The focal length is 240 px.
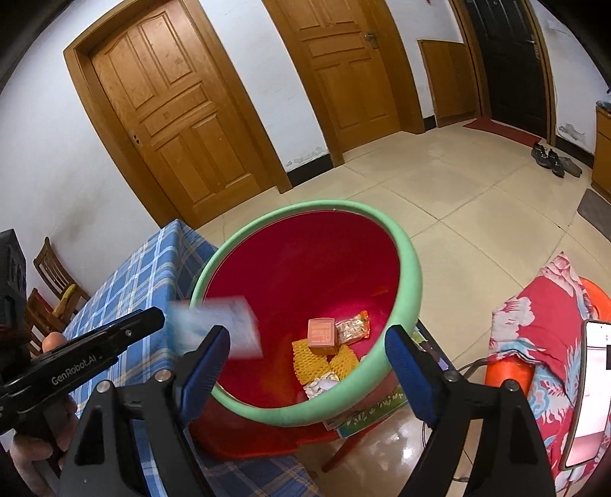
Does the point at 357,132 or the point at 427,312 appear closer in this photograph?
the point at 427,312

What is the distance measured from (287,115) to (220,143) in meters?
0.536

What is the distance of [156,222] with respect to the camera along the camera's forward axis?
55.93 inches

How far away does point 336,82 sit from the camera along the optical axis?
1417 millimetres

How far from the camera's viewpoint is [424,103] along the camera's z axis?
1516 mm

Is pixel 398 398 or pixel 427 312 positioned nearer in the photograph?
pixel 398 398

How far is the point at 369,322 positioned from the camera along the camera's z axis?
401 mm

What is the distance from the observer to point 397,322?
135 millimetres

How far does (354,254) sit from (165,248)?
291 mm

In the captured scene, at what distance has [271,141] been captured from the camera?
1395mm

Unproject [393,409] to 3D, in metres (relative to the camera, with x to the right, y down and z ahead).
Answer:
(0.142, 0.235, 0.314)

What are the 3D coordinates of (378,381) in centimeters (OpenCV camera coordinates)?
(4.5, 7.2, 13.0)

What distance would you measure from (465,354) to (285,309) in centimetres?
55.5

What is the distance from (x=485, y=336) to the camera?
0.535 metres

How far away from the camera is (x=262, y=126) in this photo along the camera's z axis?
4.289ft

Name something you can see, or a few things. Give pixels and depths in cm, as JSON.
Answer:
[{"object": "orange box", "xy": [323, 332], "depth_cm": 36.5}, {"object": "snack wrapper", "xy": [353, 325], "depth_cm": 40.2}]

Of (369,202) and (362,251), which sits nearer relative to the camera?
(362,251)

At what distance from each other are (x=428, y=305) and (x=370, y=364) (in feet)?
2.227
